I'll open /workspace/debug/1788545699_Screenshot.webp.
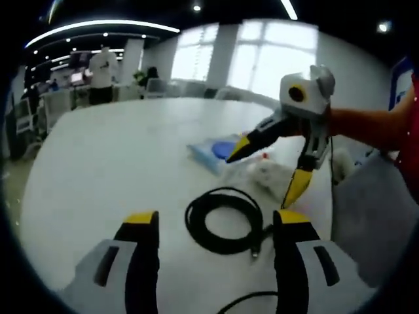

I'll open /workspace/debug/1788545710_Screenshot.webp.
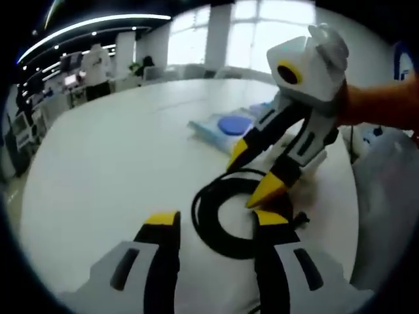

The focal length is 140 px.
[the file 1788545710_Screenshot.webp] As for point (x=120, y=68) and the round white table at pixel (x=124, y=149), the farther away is point (x=120, y=68).
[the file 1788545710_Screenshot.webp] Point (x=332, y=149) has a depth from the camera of 30 centimeters.
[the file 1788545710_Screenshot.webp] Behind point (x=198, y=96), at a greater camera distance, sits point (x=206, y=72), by 182 centimeters.
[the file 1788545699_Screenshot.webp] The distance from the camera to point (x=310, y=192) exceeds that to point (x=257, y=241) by 13 centimeters.
